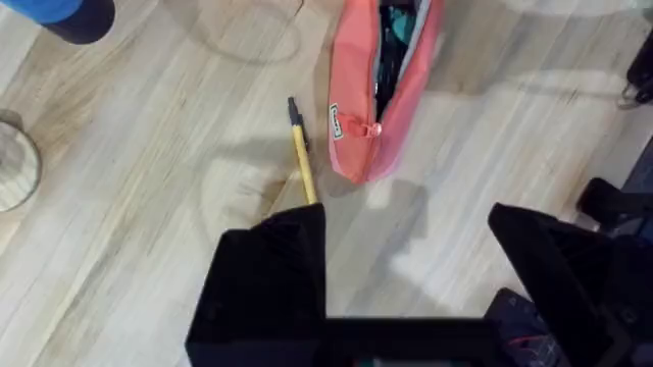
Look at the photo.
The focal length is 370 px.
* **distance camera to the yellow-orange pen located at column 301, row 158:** 17 inches
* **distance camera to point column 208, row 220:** 17 inches
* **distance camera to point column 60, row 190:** 16 inches
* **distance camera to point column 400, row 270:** 17 inches
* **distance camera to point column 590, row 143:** 18 inches
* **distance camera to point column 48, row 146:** 16 inches
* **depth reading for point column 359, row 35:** 14 inches
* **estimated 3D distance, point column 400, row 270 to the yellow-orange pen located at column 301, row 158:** 7 inches
